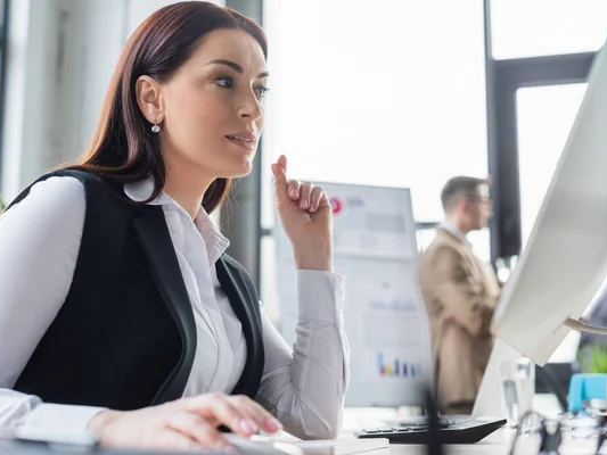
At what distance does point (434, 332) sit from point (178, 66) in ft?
8.20

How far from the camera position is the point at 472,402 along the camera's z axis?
313 cm

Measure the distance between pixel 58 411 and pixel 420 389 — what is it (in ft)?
2.01

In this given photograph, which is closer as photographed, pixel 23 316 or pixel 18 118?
pixel 23 316

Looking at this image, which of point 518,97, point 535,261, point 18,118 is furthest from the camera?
point 518,97

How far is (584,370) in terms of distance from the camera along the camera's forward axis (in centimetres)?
352

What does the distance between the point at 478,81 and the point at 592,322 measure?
1593 mm

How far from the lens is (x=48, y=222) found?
1.11 m

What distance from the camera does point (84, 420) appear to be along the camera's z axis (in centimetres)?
85

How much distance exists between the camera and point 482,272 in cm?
386

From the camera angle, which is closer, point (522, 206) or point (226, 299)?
point (226, 299)

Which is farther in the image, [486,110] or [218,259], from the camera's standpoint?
[486,110]

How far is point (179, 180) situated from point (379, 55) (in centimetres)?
329

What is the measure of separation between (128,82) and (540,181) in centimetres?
355

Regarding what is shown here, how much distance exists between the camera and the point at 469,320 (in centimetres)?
357

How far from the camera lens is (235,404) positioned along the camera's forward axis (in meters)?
0.74

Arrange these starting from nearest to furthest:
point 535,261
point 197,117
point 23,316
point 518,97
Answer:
point 535,261 < point 23,316 < point 197,117 < point 518,97

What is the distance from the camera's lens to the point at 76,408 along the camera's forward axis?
0.89m

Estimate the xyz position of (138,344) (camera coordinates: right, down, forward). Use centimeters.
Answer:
(-24, 17, 117)

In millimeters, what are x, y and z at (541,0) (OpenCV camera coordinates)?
(1353, -1292, 4525)

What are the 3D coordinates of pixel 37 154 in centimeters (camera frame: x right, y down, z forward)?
(-137, -38, 407)

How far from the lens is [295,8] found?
468cm

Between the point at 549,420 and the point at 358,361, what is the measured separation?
7.52 feet
